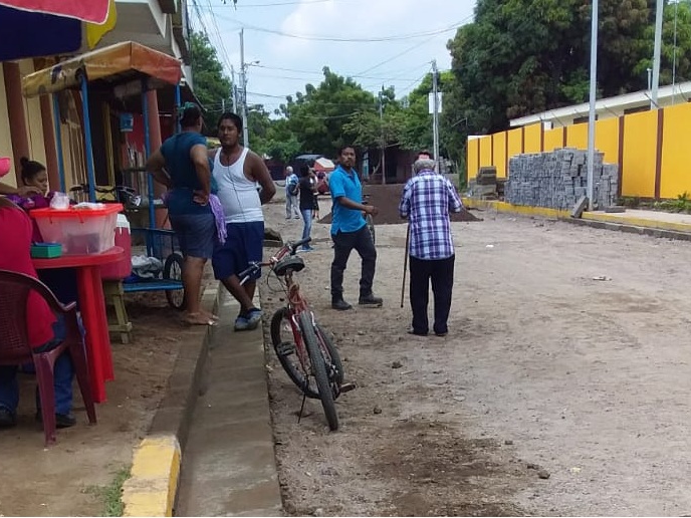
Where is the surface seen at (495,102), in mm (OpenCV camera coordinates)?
(6887, -7165, 33219)

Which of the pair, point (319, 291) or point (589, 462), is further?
point (319, 291)

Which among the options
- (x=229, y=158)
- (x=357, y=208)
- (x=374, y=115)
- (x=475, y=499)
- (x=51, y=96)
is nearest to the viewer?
(x=475, y=499)

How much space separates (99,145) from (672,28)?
88.4 feet

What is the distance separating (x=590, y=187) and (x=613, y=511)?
16249 millimetres

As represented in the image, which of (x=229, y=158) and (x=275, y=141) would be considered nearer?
(x=229, y=158)

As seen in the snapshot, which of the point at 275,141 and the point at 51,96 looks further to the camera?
the point at 275,141

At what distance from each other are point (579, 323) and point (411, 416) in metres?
2.76

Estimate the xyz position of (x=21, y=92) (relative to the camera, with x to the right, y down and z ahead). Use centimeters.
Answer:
(-348, -179, 772)

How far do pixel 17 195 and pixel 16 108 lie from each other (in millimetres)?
4000

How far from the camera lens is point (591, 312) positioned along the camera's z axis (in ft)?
23.0

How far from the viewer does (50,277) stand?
13.5 ft

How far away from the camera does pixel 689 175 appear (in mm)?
17533

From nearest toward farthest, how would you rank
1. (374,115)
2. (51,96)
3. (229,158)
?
(229,158), (51,96), (374,115)

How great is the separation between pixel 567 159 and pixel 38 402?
18.1 m

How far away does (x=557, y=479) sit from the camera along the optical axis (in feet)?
11.3

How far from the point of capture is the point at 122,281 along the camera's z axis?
5.52 metres

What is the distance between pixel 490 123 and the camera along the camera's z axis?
34.1 metres

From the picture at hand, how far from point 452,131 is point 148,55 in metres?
31.6

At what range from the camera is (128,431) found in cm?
366

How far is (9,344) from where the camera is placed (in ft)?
11.1

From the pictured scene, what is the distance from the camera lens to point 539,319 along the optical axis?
6822 mm

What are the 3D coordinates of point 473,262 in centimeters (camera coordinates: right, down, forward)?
(197, 5, 1112)
